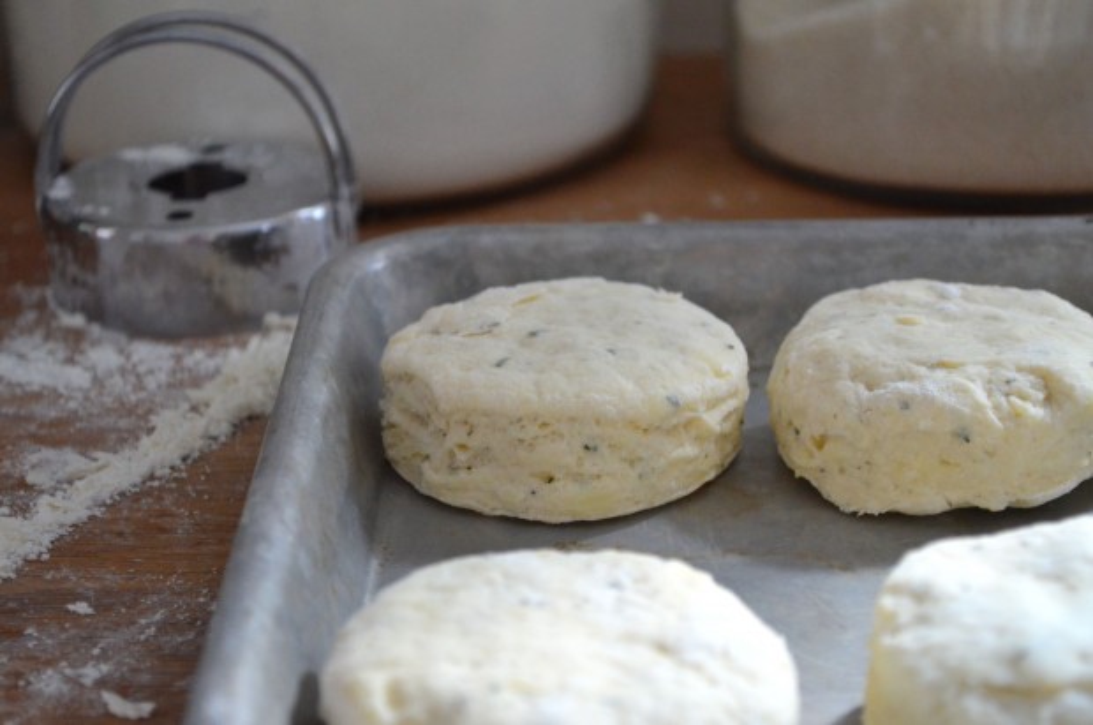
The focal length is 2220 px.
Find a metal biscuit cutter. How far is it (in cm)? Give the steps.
Position in the image: (194, 203)
Endpoints: (53, 267), (342, 136)
Apparent size = sqrt((342 - 53)^2 + (267 - 136)^2) = 317 px
Actual size: about 7.0 cm
Depth = focal length * actual size / apparent size = 2220 * 7.0 / 317 = 49.0 cm
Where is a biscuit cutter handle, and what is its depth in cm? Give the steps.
Position in the image: (228, 43)
Endpoints: (73, 71), (337, 120)
Apparent size = sqrt((337 - 73)^2 + (120 - 71)^2) = 269 px
Actual size: about 6.0 cm
Depth = focal length * actual size / apparent size = 2220 * 6.0 / 269 = 49.5 cm
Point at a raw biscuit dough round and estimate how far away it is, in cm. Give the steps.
Position in the image: (565, 401)
Endpoints: (381, 408), (744, 390)
Apparent size = sqrt((744 - 381)^2 + (408 - 390)^2) = 363 px
Actual size: about 6.9 cm
Depth = focal length * actual size / apparent size = 2220 * 6.9 / 363 = 42.2 cm
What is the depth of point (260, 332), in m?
0.49
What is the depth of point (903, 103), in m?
0.51
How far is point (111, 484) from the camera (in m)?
0.43
